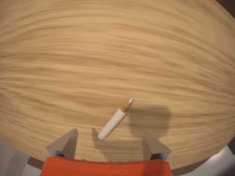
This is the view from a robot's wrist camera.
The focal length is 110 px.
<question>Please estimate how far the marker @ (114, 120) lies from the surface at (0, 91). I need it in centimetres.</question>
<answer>25.1 centimetres</answer>
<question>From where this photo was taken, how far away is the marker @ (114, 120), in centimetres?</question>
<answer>14.2 centimetres</answer>
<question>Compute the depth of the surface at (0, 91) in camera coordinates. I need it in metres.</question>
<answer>0.129 metres</answer>
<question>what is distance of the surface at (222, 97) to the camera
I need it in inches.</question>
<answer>5.8 inches</answer>
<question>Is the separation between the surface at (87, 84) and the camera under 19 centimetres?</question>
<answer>yep</answer>
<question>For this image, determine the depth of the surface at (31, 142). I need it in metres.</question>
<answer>0.206 metres</answer>
